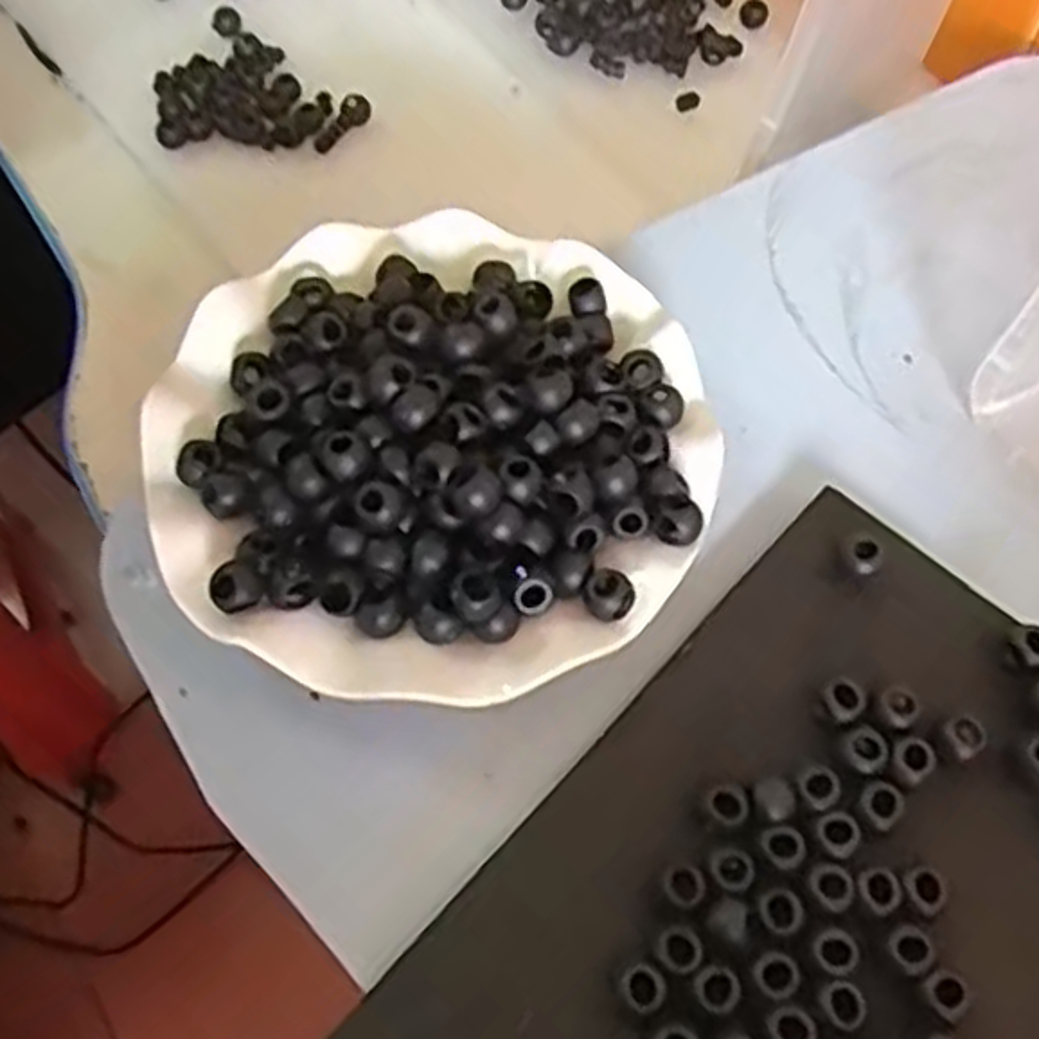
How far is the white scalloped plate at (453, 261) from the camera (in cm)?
36.7
